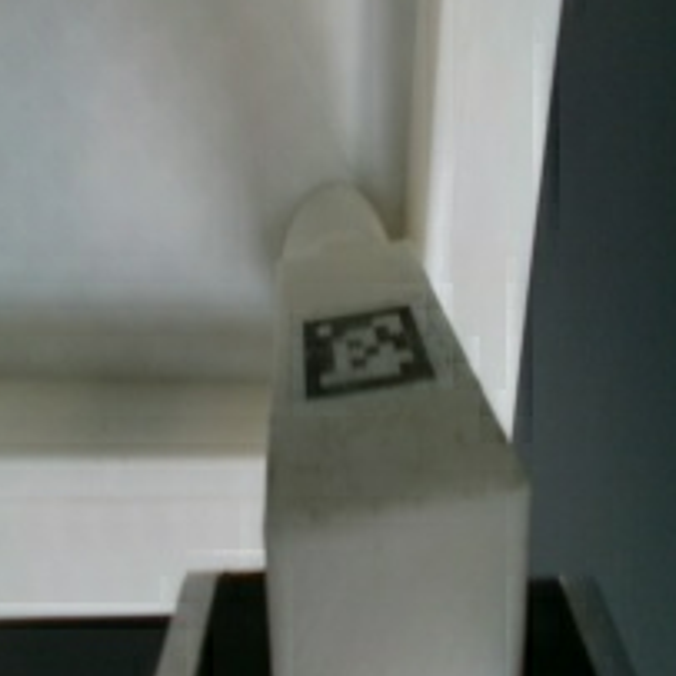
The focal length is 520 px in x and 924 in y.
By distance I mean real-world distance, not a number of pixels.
est. distance the spot at pixel (151, 557) to the spot at pixel (278, 118): 72 millimeters.
the spot at pixel (151, 557) z-depth: 137 millimeters.
the spot at pixel (278, 118) z-depth: 139 millimeters.
farther target (the spot at pixel (594, 477), the spot at pixel (4, 218)): The spot at pixel (594, 477).
sensor-to-spot at pixel (647, 128) distance: 151 millimeters.
